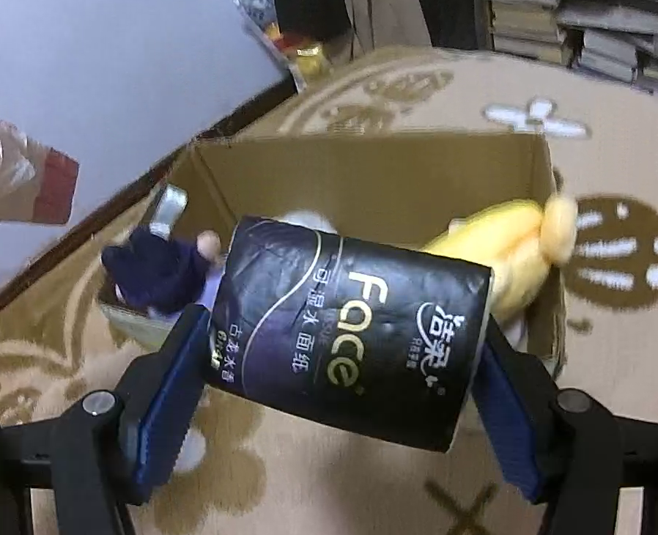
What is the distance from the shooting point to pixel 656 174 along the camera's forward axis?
32.7 cm

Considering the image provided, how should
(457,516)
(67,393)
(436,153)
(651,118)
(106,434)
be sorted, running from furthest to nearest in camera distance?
(651,118) > (67,393) > (436,153) > (457,516) > (106,434)

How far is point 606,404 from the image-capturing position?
0.770 feet

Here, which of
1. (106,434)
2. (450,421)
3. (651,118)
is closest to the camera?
(106,434)

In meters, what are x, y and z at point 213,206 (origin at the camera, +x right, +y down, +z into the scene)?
(-0.092, -0.047, 0.349)

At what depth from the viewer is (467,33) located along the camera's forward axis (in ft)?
3.571

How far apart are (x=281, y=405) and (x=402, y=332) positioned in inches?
1.33

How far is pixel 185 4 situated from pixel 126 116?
0.348m

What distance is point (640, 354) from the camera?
9.60 inches

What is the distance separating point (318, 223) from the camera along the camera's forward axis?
34.0 centimetres

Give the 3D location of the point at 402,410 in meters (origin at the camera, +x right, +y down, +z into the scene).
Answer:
(0.016, 0.033, 0.099)

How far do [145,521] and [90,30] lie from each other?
1096mm

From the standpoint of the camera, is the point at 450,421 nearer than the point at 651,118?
Yes

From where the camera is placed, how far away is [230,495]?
26.0 centimetres

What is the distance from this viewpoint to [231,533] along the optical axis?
243 mm

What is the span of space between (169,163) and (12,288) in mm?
605

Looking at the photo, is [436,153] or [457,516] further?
[436,153]

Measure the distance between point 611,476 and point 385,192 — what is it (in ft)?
0.848

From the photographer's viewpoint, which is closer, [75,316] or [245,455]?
[245,455]

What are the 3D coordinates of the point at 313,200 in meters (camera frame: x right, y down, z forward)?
(-0.011, -0.049, 0.326)

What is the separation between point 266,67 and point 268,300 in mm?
1371

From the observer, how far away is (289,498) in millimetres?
254

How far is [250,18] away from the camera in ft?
3.849
